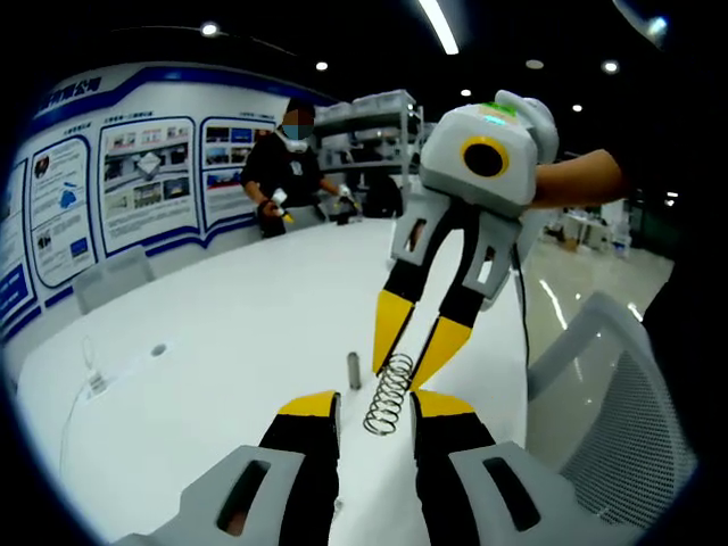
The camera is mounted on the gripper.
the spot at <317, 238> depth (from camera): 118.5 cm.
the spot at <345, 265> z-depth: 77.0 cm.
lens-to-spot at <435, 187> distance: 15.4 cm.
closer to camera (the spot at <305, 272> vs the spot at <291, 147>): The spot at <305, 272>.
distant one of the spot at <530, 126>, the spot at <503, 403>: The spot at <503, 403>.
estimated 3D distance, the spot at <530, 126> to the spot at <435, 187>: 8.0 cm.
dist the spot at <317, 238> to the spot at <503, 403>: 109.7 cm.
